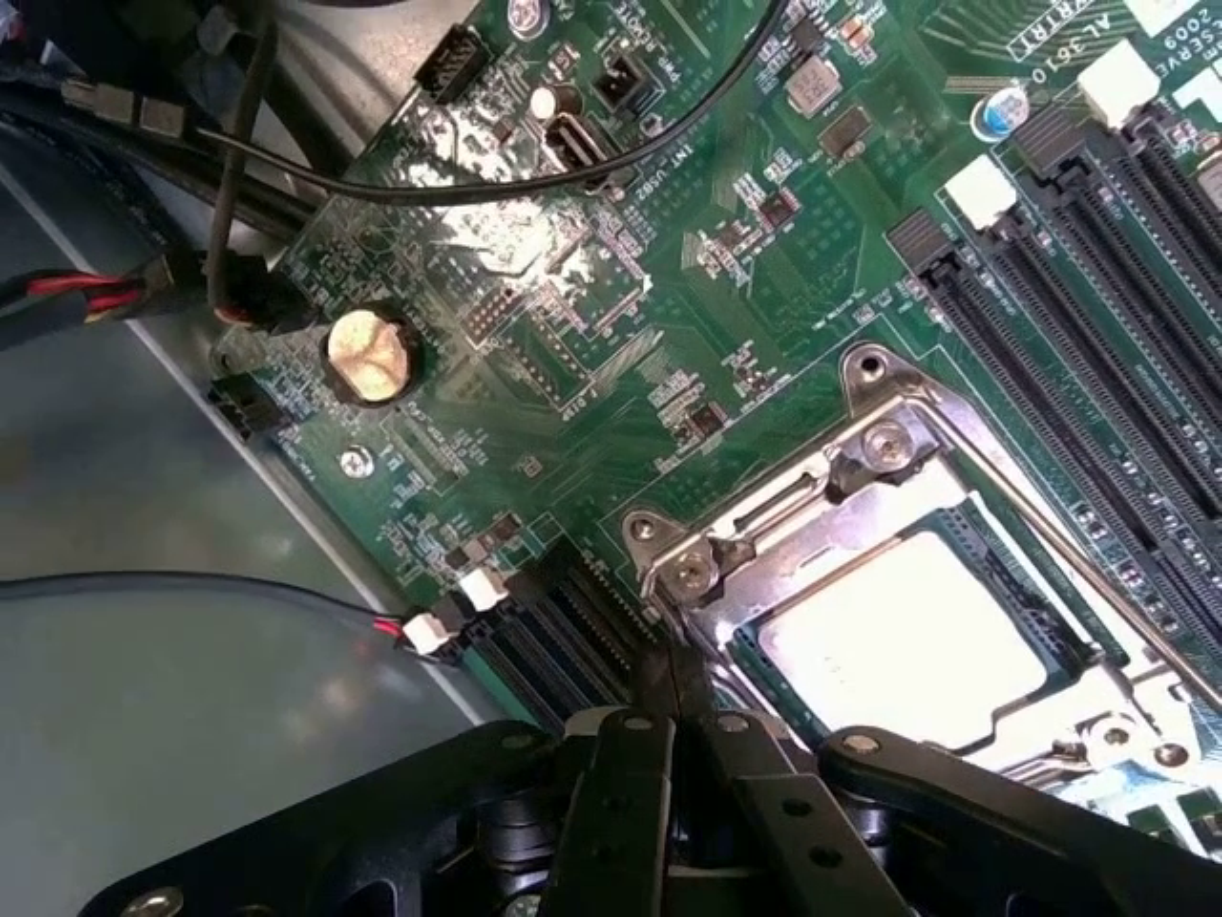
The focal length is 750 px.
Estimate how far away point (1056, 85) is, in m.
0.115
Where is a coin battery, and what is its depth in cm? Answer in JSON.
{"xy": [371, 354], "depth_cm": 16.2}
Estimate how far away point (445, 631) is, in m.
0.167
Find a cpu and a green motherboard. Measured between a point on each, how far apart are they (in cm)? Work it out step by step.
Cpu: pixel (898, 627), depth ~ 14.4 cm
Green motherboard: pixel (554, 306), depth ~ 15.2 cm
Offset in the image plane ~ 9.2 cm
Depth offset = 15.2 - 14.4 = 0.8 cm
Straight-line distance = sqrt(offset in the image plane**2 + depth offset**2) = sqrt(9.2**2 + 0.8**2) = 9.2 cm
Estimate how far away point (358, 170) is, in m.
0.155
